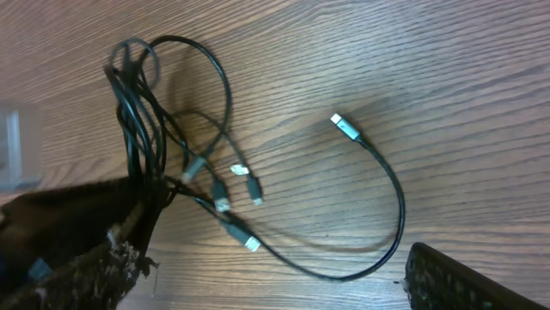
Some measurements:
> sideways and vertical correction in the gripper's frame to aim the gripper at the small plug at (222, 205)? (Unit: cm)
Left: 5.7 cm, down: 11.0 cm.
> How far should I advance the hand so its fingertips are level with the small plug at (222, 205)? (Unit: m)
0.186 m.
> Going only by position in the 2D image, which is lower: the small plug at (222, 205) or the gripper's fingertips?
The gripper's fingertips.
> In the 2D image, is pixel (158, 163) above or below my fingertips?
Above.
